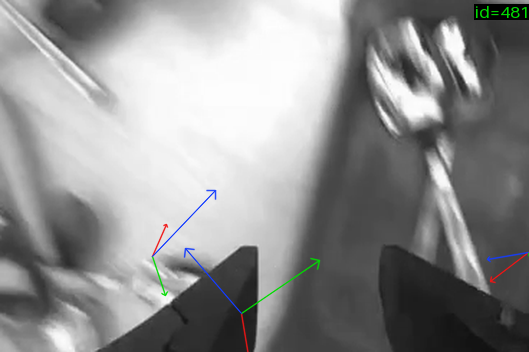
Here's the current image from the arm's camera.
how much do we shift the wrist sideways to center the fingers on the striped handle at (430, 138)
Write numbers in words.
Right seven centimetres.
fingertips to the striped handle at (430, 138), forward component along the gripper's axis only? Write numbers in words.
Fourteen centimetres.
